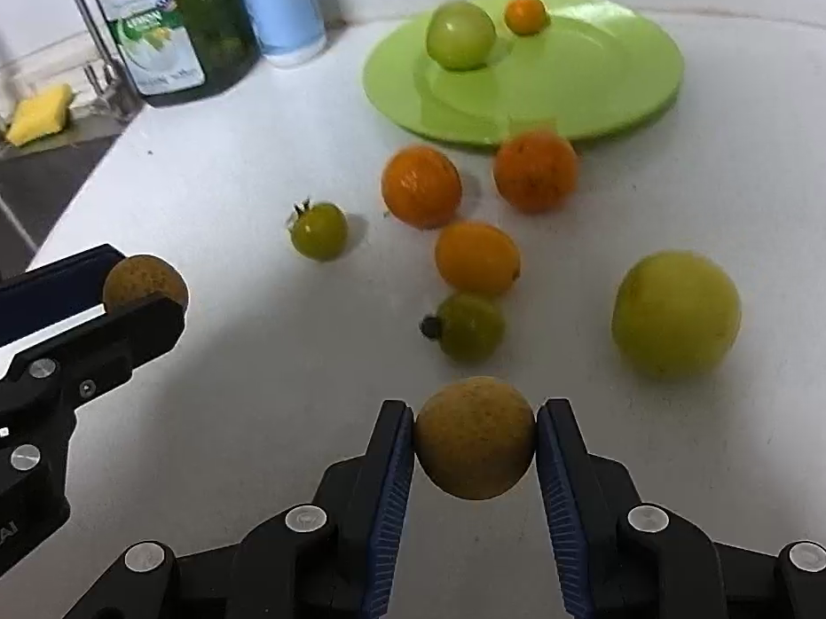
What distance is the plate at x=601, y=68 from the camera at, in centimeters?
About 35.7 cm.
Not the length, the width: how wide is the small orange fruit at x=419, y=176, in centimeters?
My estimate is 4.0 cm.
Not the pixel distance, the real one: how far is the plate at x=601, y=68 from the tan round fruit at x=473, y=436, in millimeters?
approx 314 mm
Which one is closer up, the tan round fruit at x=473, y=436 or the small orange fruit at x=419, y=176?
The tan round fruit is nearer the lens.
